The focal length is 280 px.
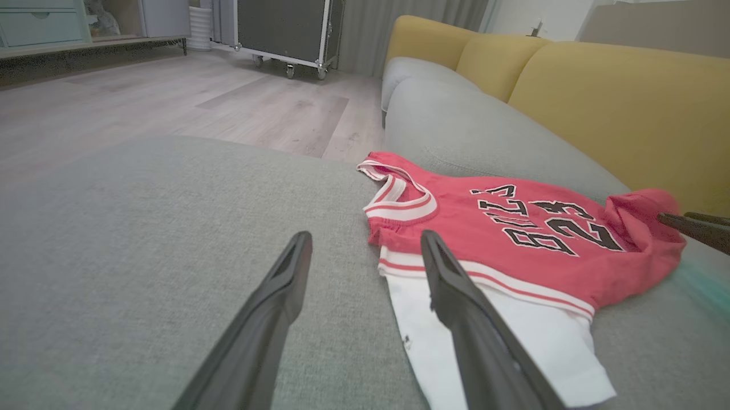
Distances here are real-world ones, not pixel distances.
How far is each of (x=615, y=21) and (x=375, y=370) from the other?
185.5cm

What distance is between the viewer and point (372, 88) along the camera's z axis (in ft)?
8.605

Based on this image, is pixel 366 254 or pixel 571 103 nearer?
pixel 366 254

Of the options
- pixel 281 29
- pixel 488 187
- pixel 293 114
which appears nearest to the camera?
pixel 488 187

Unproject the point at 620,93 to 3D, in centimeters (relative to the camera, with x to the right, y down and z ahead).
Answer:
(75.1, -36.6, 78.4)

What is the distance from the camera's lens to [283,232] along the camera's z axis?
0.221 m

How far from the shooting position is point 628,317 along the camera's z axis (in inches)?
8.22

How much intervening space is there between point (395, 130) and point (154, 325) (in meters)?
0.867

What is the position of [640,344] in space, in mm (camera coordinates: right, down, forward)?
(198, 91, 190)

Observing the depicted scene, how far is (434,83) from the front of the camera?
1.213 metres

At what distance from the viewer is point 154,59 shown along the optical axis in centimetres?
199.5

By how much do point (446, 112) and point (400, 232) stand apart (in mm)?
681

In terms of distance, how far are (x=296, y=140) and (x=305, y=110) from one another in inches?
19.61

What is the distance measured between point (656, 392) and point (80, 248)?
1.254 ft

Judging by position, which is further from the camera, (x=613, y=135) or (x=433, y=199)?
(x=613, y=135)

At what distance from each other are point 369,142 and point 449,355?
141.0 cm

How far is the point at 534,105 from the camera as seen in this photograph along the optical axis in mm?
1210

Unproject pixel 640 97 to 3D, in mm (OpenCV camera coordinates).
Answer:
(750, -330, 721)

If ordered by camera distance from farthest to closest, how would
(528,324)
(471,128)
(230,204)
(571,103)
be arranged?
(571,103), (471,128), (230,204), (528,324)

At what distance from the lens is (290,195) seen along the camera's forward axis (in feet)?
0.883

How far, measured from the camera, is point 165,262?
17.8 cm

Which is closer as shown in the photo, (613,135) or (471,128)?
(471,128)

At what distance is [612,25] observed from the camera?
122.9cm
